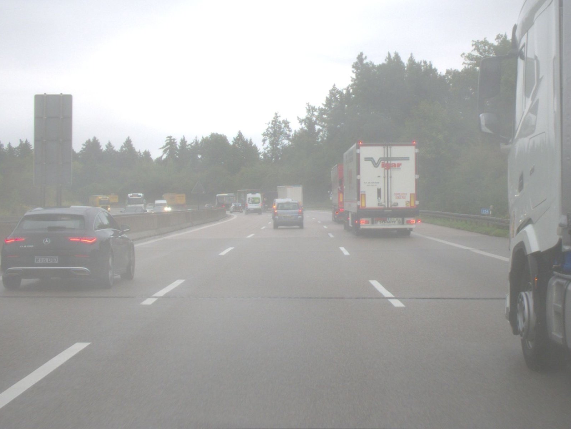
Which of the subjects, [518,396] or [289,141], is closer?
[518,396]

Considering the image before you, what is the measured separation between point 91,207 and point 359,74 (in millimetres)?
32443

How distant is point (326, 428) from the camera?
326 inches

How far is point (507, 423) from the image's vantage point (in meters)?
8.28

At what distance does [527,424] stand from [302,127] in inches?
1670

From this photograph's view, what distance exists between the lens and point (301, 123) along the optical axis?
5045 centimetres

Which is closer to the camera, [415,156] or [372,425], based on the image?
[372,425]

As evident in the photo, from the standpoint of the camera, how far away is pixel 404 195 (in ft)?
165

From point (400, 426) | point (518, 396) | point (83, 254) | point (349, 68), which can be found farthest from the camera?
point (349, 68)

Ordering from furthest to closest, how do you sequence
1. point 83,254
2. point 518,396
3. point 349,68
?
point 349,68 > point 83,254 > point 518,396

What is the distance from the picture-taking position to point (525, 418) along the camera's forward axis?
8.60 m

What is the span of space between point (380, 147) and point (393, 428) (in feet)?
139

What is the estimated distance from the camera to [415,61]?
164 ft

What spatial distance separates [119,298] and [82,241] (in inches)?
41.5

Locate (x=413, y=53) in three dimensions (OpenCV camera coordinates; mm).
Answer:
(5221, -6541, 49921)

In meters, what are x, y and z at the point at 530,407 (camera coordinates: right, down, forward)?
(1.84, 1.43, 9.16)

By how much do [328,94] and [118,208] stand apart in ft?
105

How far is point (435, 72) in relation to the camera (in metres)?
49.9

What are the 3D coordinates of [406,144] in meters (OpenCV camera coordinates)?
(4.96, -2.83, 50.13)

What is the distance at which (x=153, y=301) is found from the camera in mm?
17922

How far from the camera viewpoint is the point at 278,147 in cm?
5049

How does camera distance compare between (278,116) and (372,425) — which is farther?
(278,116)

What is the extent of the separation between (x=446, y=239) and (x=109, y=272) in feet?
107
